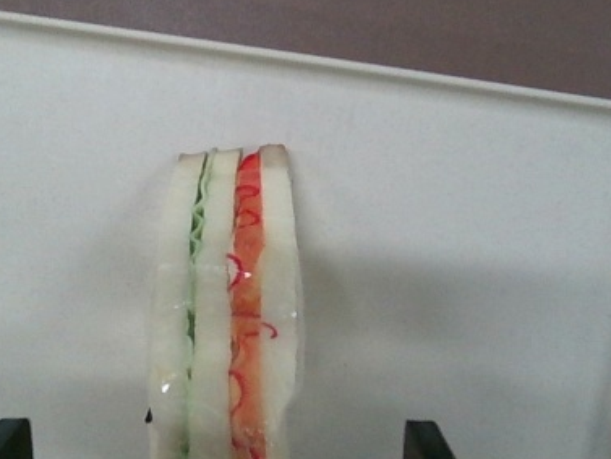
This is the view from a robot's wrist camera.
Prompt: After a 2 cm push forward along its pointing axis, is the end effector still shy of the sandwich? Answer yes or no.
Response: yes

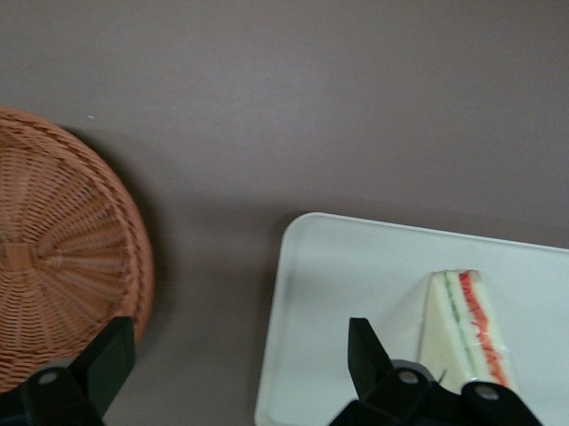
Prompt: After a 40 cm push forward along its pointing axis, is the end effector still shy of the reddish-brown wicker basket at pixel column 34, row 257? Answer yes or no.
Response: no

